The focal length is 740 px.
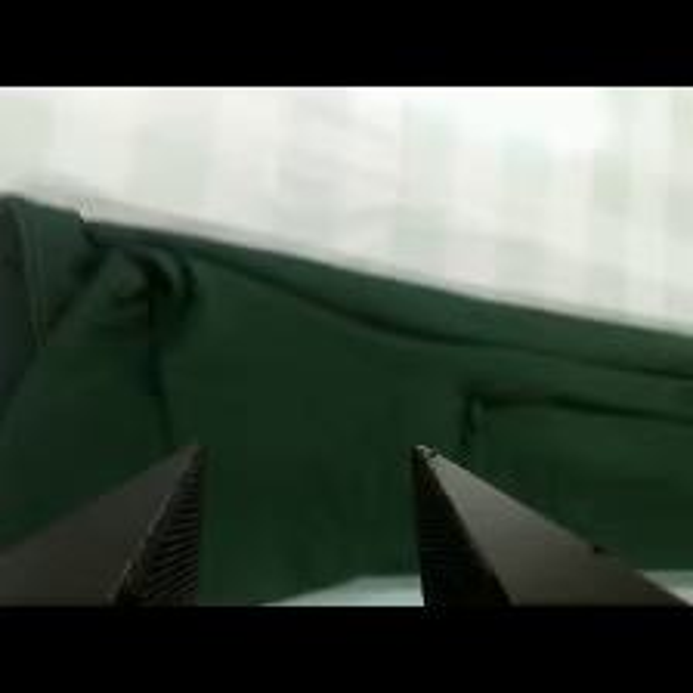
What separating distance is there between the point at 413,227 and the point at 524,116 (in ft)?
0.408

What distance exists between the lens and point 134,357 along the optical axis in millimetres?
345

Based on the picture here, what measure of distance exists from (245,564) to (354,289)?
15.6 cm

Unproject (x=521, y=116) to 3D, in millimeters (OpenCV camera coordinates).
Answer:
(129, -158, 485)

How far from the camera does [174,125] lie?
1.233 feet

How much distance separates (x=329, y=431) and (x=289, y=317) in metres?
0.064

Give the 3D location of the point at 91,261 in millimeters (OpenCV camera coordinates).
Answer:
(-106, -45, 340)

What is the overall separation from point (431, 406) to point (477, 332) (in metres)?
0.056

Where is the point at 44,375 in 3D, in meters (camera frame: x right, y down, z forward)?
(-0.121, 0.008, 0.323)

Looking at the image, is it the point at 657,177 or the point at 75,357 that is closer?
the point at 75,357

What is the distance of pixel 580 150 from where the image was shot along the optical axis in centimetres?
50.6

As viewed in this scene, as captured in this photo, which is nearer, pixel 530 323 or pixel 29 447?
pixel 29 447

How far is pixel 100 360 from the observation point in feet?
1.105

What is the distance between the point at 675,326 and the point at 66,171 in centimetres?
42.0

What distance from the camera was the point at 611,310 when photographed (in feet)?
1.651

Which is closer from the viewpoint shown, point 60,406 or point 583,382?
point 60,406

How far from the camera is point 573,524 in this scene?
459mm

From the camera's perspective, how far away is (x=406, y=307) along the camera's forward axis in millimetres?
422

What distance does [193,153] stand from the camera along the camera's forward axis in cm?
37.9

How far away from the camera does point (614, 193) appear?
51.7 cm

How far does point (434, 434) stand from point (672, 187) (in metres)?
0.286
